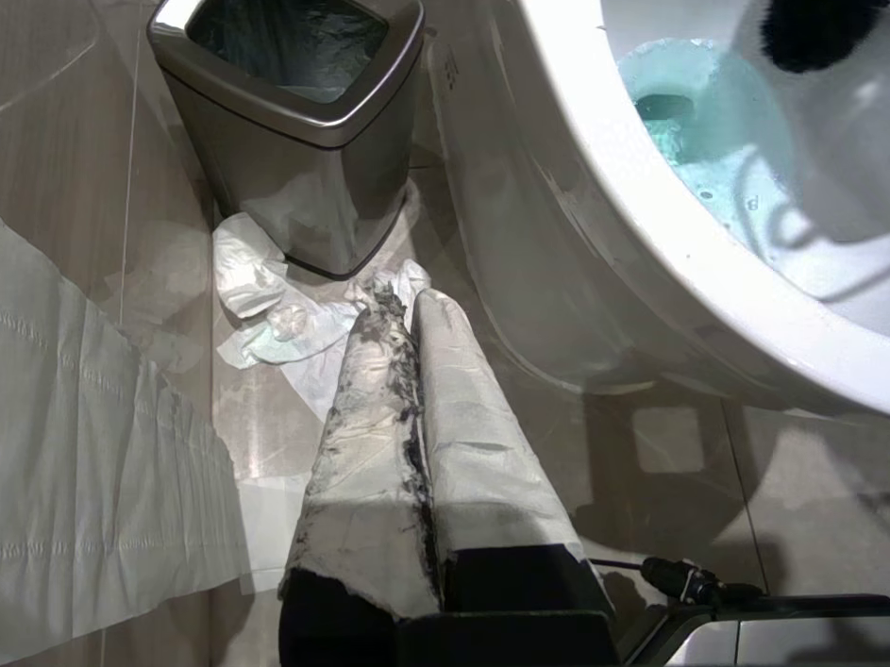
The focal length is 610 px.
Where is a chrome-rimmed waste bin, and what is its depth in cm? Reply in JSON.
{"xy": [304, 141], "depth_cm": 55.0}
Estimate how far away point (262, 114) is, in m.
0.54
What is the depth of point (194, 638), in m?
0.61
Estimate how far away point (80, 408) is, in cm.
18.9
